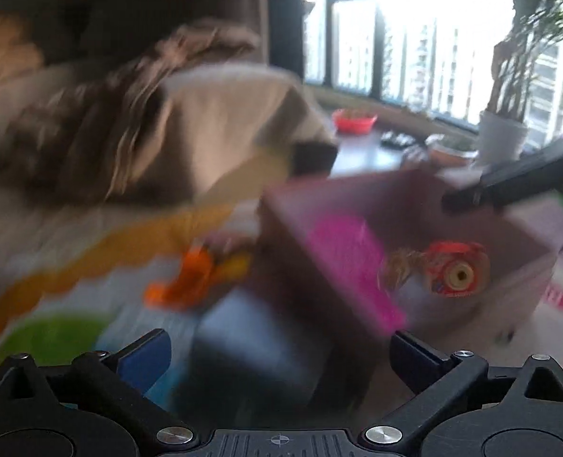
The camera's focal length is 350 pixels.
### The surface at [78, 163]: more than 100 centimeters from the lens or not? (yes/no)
no

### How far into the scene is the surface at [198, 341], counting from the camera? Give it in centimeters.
about 18.0 centimeters

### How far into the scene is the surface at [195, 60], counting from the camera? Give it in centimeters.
about 70.1 centimeters

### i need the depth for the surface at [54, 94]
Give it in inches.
about 28.8 inches

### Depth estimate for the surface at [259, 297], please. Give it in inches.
about 8.9 inches

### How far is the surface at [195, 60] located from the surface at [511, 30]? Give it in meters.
about 1.678 meters

